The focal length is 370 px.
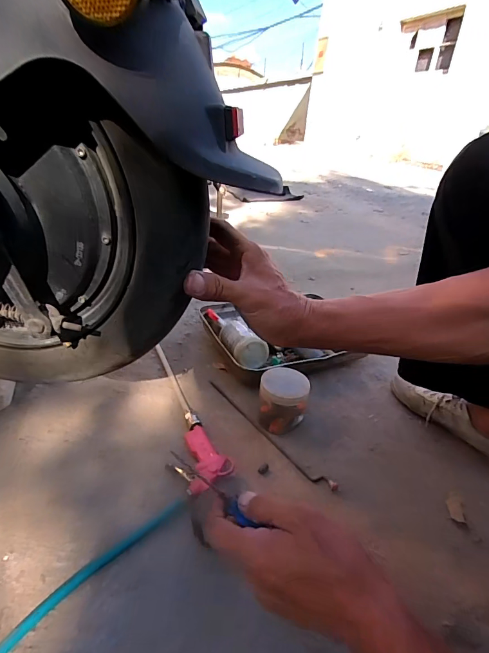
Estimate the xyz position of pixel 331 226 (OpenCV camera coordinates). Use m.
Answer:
(0.471, -0.540, 1.992)

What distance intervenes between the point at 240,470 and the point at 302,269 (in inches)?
34.95

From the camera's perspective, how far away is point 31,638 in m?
0.349

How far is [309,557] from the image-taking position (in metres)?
0.265

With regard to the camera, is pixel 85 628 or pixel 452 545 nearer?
pixel 85 628

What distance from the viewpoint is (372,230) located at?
6.473ft

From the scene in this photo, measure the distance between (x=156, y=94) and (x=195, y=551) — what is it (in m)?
0.460

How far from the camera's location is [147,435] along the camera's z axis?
1.927 ft

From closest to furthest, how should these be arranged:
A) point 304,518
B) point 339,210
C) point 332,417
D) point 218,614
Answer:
point 304,518, point 218,614, point 332,417, point 339,210

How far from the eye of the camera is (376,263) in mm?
1433

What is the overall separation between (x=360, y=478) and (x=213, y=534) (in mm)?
335

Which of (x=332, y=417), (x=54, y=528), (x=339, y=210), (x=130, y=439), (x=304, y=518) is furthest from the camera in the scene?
(x=339, y=210)

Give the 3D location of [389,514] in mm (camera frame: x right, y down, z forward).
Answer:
(201, 261, 511)

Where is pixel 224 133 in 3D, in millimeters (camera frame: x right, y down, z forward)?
(-14, -136, 261)

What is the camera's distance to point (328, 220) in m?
2.069

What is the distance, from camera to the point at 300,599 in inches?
10.27

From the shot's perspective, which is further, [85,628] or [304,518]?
[85,628]

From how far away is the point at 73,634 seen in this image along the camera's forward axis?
352 mm

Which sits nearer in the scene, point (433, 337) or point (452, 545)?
point (433, 337)

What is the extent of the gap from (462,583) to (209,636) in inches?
11.95

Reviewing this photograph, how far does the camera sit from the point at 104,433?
1.919ft

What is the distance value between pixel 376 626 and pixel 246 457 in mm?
350

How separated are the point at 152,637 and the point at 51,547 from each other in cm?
15.6
